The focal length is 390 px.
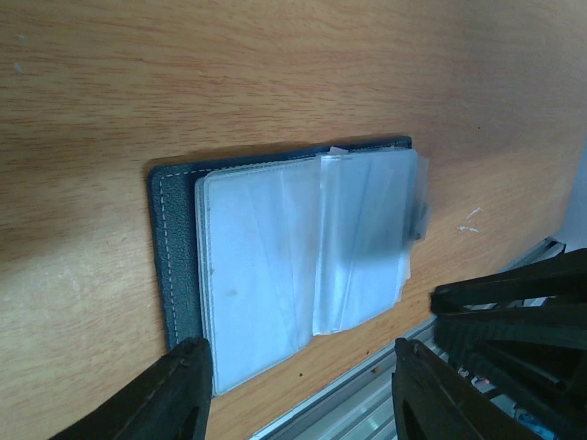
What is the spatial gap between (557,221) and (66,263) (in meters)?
0.65

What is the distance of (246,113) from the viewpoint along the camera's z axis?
14.9 cm

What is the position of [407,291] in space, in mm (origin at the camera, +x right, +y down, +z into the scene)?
(84, 52, 284)

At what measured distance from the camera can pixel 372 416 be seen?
29.8 centimetres

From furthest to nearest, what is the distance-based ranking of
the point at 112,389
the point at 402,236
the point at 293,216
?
the point at 402,236, the point at 293,216, the point at 112,389

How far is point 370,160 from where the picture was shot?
193mm

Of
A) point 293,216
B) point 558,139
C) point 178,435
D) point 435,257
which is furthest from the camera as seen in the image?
point 558,139

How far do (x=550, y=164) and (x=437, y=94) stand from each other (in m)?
0.32

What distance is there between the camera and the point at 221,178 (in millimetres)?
141

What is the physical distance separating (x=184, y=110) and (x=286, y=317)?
4.06 inches

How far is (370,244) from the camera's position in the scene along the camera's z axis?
208 millimetres

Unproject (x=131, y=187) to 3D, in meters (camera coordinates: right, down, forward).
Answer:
(-0.052, -0.010, 0.127)

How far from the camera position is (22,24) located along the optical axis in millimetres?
97

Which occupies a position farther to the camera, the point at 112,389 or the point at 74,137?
the point at 112,389

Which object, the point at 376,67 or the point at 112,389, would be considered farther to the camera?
the point at 376,67

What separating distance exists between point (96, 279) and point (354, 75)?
14.1cm

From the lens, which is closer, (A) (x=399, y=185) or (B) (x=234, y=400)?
(B) (x=234, y=400)

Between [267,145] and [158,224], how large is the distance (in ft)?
0.18

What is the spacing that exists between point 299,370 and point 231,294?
0.09m

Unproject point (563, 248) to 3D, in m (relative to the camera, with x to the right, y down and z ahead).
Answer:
(0.456, 0.048, 0.644)

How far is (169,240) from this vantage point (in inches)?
5.36

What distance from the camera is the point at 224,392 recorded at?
168mm

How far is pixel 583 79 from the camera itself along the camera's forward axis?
0.46 m
